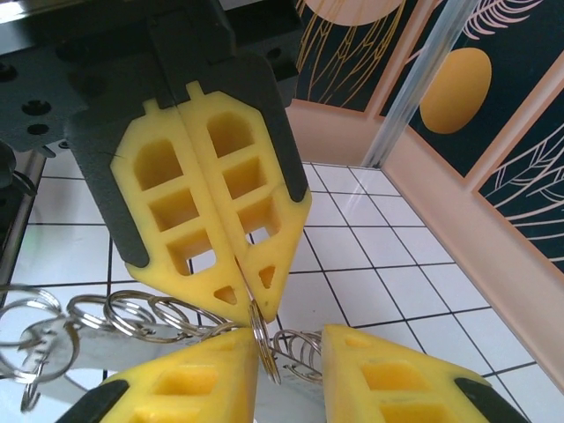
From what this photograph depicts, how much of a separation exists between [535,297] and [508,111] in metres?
0.330

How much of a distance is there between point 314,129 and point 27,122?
761 millimetres

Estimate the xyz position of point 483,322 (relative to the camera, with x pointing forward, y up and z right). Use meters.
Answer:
(0.567, -0.176, 0.331)

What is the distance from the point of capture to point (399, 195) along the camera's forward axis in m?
0.807

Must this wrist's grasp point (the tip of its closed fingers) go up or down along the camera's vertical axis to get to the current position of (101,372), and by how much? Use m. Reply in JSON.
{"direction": "down", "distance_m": 0.121}

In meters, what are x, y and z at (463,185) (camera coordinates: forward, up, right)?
(0.708, 0.061, 0.371)

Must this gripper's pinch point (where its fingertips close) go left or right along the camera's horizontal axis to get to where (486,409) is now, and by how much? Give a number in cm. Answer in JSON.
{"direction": "right", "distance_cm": 3.0}

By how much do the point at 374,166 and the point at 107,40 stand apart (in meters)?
0.905

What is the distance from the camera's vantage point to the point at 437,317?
54.3 cm

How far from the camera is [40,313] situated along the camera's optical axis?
0.365 m

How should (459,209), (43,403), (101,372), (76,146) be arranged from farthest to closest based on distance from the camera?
(459,209) → (101,372) → (43,403) → (76,146)

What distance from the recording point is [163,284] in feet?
0.284

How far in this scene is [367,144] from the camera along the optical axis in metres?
0.905

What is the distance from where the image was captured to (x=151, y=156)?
0.287 feet

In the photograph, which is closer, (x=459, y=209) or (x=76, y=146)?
(x=76, y=146)

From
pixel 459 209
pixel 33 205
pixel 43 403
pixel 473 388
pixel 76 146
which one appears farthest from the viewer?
pixel 459 209

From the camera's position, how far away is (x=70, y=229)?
45.7cm

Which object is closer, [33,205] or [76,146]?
[76,146]

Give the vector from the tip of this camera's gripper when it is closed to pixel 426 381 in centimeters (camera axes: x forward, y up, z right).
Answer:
(-3.0, 0.4, 2.4)

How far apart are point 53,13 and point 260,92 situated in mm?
51

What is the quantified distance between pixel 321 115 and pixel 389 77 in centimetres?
17.7

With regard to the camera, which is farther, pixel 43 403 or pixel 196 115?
pixel 43 403

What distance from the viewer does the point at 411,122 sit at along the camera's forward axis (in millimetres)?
842

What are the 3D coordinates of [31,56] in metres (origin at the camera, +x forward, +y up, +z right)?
(0.079, 0.036, -0.058)

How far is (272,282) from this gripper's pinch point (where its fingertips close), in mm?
17

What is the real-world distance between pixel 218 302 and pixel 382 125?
865mm

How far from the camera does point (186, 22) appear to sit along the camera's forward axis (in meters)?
0.084
